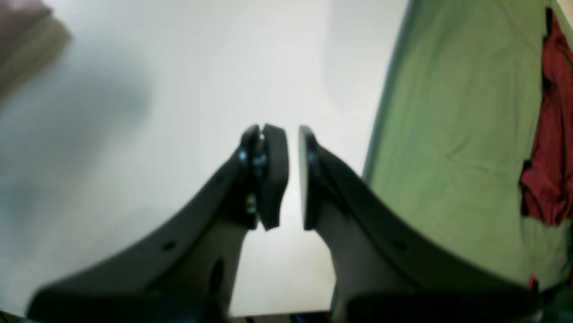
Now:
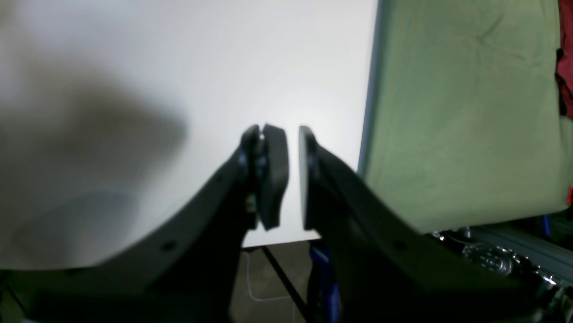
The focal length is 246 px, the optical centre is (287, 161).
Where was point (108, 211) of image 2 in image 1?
hidden
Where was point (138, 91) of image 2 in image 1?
[183, 181]
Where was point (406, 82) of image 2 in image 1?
[390, 184]
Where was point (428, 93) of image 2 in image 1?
[407, 193]
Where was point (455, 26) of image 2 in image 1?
[431, 143]
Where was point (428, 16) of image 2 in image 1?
[411, 135]
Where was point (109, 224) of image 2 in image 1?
hidden
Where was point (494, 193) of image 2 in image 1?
hidden
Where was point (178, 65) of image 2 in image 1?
[217, 163]
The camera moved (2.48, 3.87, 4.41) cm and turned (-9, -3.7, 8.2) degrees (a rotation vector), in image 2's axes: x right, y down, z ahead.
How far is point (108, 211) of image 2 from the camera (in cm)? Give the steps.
Match in image 1: hidden, so can't triangulate
Depth by eye ≈ 15.6 cm
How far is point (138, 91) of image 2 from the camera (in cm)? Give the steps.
Match in image 1: (183, 181)
Lens distortion: small
Without the rotation = (183, 181) rotated by (9, 3.7, -8.2) degrees = (203, 155)
Disparity in x = 203 − 138 = 65 px
Pixels from centre = 203 − 287 = -84 px
Depth = (focal length × move right − pixels from centre × move ahead) / disparity = (246 × 2.48 − (-84) × 4.41) / 65 = (610.08 − (-370.44)) / 65 = 980.52 / 65 = 15.1 cm
